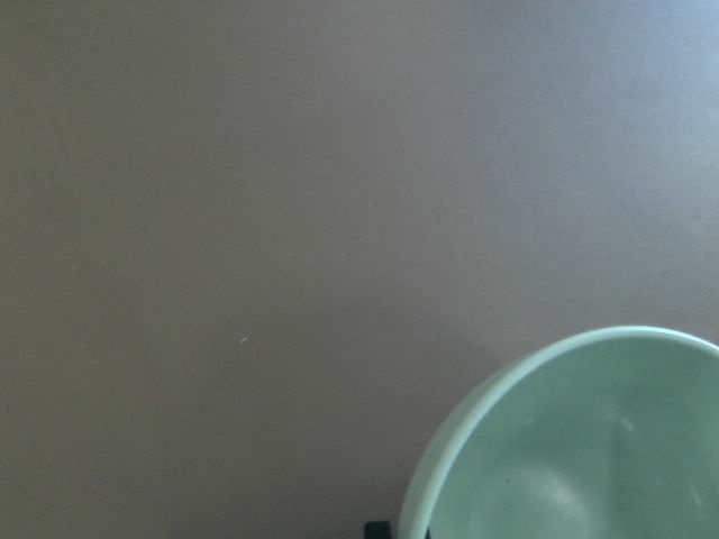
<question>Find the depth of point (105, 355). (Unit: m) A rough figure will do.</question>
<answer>The distance from the camera to point (105, 355) is 0.18 m.</answer>
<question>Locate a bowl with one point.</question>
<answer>(584, 449)</answer>
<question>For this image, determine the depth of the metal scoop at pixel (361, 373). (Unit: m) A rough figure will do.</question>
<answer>No metal scoop in view, so I can't say.</answer>
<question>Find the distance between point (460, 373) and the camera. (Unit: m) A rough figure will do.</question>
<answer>The distance between the lens and point (460, 373) is 0.20 m.</answer>
